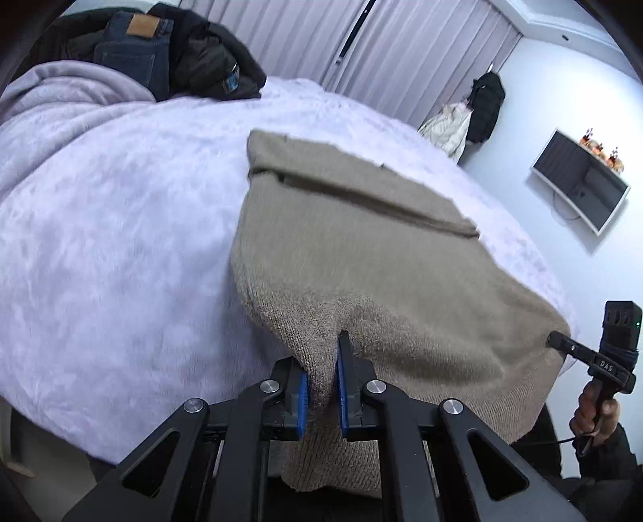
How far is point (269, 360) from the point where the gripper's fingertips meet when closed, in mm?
43

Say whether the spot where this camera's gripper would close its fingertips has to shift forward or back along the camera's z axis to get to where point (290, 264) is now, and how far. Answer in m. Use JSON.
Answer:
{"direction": "forward", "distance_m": 0.046}

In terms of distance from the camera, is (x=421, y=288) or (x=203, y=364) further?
(x=421, y=288)

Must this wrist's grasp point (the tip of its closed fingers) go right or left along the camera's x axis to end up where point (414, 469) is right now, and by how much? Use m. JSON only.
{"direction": "right", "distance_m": 0.022}

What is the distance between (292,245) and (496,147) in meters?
2.275

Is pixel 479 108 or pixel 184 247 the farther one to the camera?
pixel 479 108

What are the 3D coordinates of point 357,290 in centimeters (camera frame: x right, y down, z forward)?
(2.6, 1.3, 18.8)

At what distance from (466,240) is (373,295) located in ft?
0.925

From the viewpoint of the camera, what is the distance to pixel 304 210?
0.241 metres

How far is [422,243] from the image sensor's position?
0.290m

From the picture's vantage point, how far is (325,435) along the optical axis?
0.095m

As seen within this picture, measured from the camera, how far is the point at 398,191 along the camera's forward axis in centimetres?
35.0

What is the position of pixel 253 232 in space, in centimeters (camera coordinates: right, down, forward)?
(-5.5, -3.2, 18.7)

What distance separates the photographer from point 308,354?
96 millimetres

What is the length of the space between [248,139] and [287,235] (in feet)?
0.895

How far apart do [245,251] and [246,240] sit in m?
0.015

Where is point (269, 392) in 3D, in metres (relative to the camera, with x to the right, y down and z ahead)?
(-0.018, 0.039, 0.073)

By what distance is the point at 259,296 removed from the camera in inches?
4.64

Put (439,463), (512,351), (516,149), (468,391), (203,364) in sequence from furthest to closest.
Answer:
1. (516,149)
2. (512,351)
3. (468,391)
4. (203,364)
5. (439,463)

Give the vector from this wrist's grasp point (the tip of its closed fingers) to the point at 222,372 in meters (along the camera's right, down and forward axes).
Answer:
(-0.062, 0.026, 0.006)

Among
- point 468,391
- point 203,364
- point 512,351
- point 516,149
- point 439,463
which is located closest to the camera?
point 439,463

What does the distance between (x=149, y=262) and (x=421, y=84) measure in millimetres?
2326

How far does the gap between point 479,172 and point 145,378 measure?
2.392m

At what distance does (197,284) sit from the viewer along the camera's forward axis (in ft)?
0.507

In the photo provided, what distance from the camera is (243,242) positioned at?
0.173m

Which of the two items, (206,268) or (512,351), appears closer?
(206,268)

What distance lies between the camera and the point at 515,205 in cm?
138.8
